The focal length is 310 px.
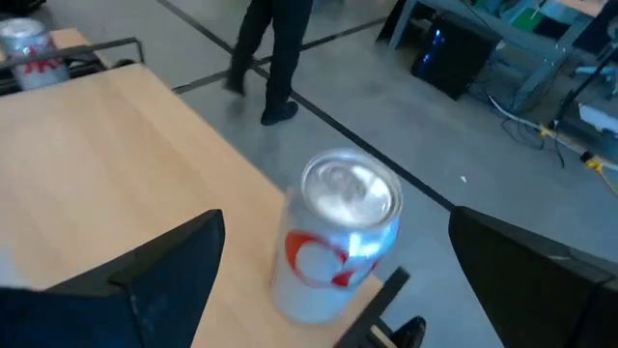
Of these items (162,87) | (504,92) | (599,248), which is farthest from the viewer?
(504,92)

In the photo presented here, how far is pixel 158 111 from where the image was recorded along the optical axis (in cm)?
35.3

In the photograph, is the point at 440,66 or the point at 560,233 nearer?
the point at 560,233

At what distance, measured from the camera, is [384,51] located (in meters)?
2.680

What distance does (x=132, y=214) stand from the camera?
0.266 metres

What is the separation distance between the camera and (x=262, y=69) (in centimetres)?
215.4

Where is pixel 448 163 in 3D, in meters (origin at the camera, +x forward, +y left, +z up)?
(1.885, -0.851, 0.048)

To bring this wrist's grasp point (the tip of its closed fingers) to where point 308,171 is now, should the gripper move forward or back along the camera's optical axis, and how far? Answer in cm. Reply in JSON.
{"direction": "forward", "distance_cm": 6.0}

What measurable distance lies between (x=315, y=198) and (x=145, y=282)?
10.4 centimetres

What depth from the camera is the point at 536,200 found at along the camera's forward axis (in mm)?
1812

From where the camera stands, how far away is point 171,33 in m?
2.237

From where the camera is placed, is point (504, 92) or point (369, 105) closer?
point (369, 105)

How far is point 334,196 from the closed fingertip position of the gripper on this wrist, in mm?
53

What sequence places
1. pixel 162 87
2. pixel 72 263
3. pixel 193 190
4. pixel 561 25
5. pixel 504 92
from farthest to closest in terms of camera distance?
pixel 504 92 → pixel 561 25 → pixel 162 87 → pixel 193 190 → pixel 72 263

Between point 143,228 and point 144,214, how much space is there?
14 mm

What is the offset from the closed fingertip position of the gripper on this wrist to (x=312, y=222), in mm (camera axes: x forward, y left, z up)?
(47, 8, -7)

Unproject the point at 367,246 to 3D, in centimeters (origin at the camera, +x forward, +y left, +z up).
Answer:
(15.5, -3.0, -3.7)

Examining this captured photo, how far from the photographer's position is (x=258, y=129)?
5.753ft

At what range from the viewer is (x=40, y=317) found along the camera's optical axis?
0.042 m

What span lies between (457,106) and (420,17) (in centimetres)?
84.6

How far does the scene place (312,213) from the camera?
157mm

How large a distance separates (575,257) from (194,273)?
9.1 centimetres

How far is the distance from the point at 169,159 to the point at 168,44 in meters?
2.171

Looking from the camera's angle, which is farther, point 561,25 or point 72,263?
point 561,25

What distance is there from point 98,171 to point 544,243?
1.076 feet

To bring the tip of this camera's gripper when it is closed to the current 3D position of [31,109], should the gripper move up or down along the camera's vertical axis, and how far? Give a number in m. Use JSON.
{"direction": "up", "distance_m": 0.082}

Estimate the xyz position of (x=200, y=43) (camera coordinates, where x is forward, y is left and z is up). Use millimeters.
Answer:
(2211, 758, 905)
